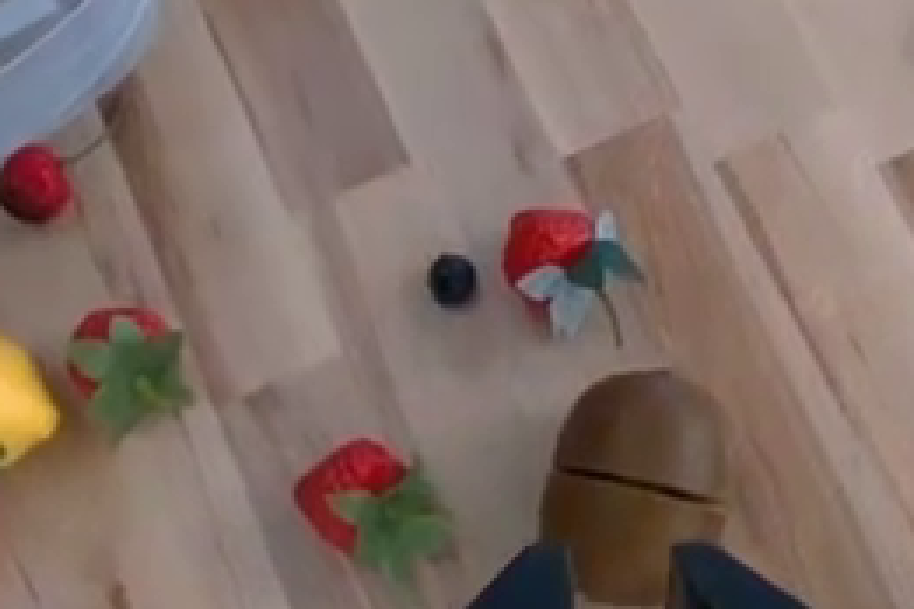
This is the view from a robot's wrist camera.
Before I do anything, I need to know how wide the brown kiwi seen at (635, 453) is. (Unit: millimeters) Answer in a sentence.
The physical width of the brown kiwi seen at (635, 453) comes out to 49 mm.
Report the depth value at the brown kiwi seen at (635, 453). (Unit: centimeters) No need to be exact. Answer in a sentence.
The range from the camera to the brown kiwi seen at (635, 453) is 30 cm.
